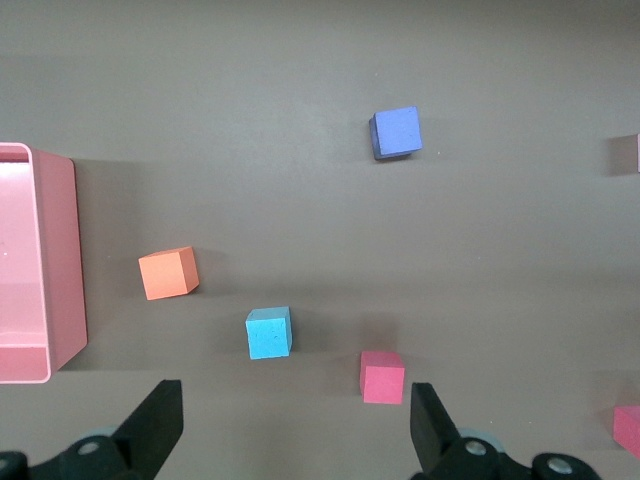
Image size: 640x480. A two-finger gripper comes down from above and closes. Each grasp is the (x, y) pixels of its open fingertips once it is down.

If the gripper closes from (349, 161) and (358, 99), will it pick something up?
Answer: No

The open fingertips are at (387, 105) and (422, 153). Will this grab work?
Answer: Yes

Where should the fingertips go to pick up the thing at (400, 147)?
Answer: [[388, 104], [402, 164]]

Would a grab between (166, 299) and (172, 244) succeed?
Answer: Yes

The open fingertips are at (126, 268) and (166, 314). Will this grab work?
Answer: No

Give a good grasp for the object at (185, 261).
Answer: [[151, 248], [190, 295]]

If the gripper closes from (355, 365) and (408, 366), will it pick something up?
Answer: Yes

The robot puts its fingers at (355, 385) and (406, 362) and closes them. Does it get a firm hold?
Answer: Yes

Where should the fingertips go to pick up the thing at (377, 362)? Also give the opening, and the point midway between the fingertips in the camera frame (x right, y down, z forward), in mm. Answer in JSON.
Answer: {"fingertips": [[355, 374], [405, 377]], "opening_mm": 79, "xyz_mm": [91, 208, 610]}

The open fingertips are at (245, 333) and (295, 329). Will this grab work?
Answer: Yes

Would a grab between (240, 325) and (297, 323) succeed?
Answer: Yes

